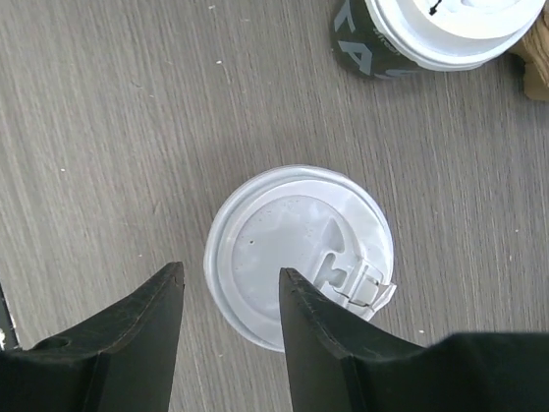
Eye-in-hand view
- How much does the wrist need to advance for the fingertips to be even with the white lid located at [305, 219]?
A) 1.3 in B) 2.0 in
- A)
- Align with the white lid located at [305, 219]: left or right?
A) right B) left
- A)
